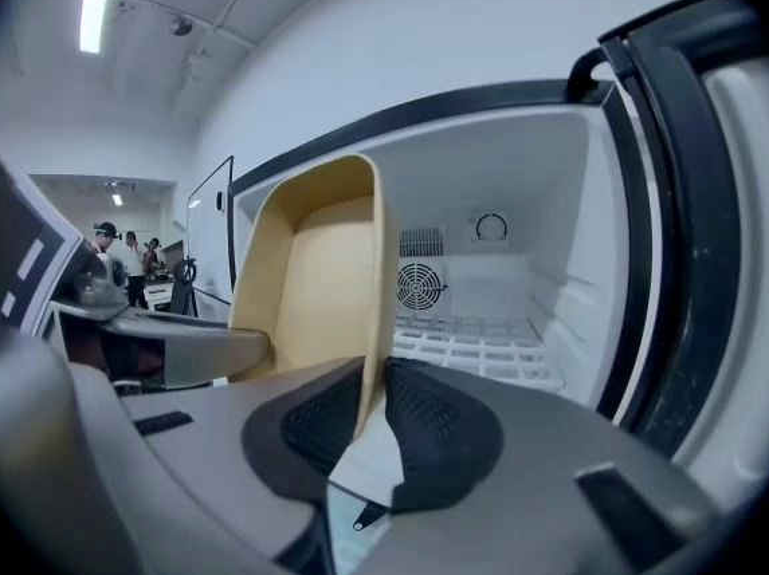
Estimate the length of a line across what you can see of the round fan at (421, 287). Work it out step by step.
Real span ~ 8.1 cm
Edges: (421, 263), (421, 310)
Span in the image = 310 - 263 = 47 px
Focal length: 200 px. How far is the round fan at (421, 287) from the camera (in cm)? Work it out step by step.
Distance from the camera = focal length * real span / span in the image = 200 * 8.1 / 47 = 34.5 cm
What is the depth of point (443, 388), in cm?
6.7
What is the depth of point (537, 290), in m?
0.214
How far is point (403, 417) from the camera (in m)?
0.082
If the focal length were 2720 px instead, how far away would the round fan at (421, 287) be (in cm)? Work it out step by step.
Distance from the camera = focal length * real span / span in the image = 2720 * 8.1 / 47 = 468.8 cm
